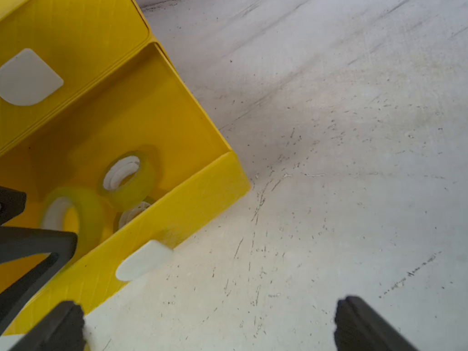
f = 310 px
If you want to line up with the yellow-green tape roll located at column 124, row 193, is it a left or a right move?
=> left
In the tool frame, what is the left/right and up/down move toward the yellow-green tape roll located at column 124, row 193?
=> left by 2.6 in; down by 2.2 in
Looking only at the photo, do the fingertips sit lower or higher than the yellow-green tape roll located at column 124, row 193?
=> lower
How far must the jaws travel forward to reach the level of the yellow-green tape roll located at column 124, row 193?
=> roughly 5.4 in
